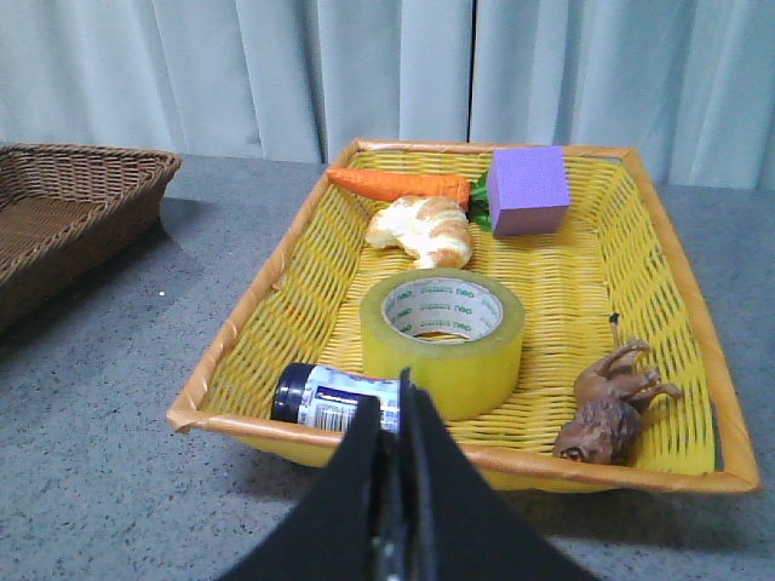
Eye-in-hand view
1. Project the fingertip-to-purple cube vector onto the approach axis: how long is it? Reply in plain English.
Something like 41.4 cm.
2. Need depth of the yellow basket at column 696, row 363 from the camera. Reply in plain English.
Estimated at 34.3 cm.
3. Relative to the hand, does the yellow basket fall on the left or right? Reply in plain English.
right
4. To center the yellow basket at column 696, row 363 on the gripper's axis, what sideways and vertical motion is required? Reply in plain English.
Shift 17.4 cm to the right and 9.6 cm down.
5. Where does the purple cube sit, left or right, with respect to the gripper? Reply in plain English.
The purple cube? right.
